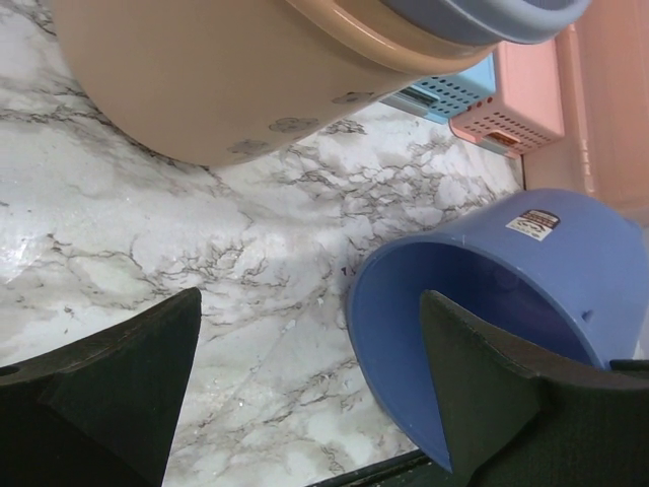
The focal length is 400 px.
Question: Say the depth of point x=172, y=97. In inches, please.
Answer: 8.9 in

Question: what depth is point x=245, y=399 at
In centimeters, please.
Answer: 35.1 cm

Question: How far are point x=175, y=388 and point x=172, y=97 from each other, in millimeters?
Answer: 171 mm

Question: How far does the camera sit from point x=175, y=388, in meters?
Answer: 0.124 m

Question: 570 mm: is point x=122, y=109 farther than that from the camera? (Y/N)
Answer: N

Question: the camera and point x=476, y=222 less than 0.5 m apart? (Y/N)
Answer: Y

